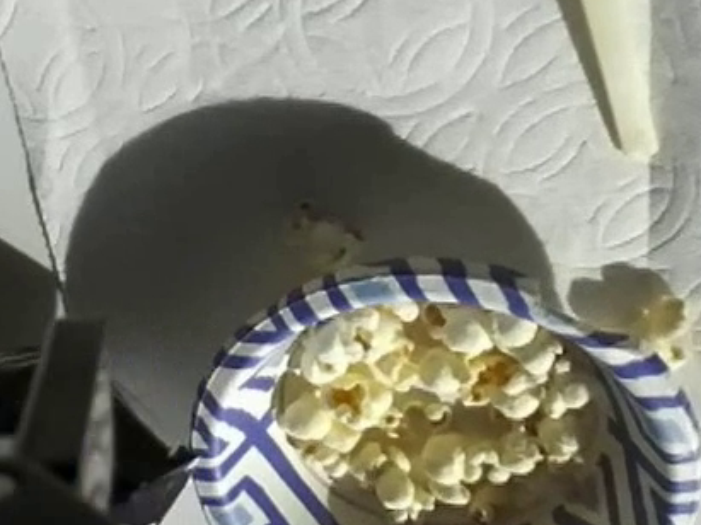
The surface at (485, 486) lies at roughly 42cm from the camera.
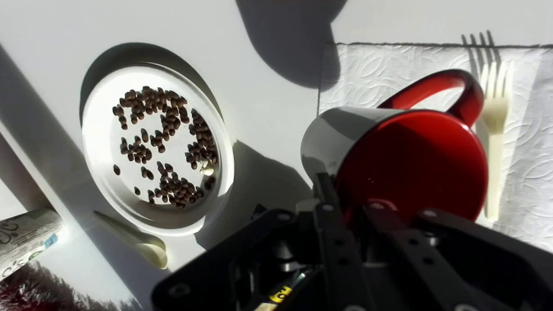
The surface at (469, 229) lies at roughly 11cm from the camera.
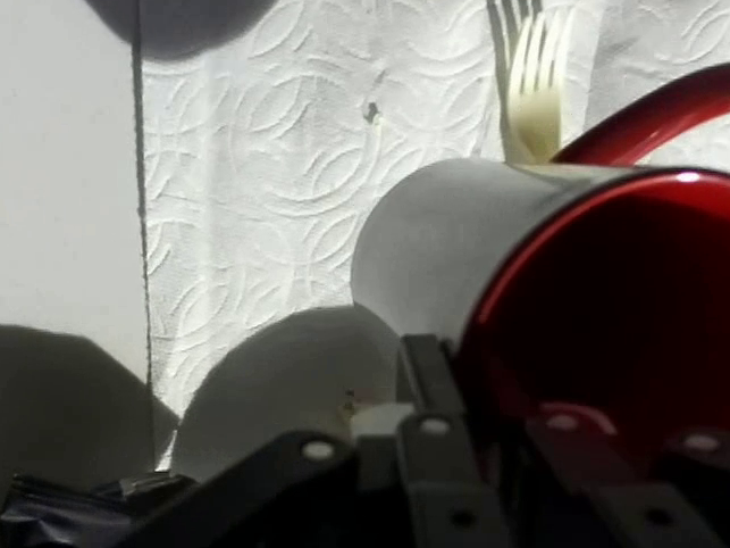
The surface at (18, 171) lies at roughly 29cm from the camera.
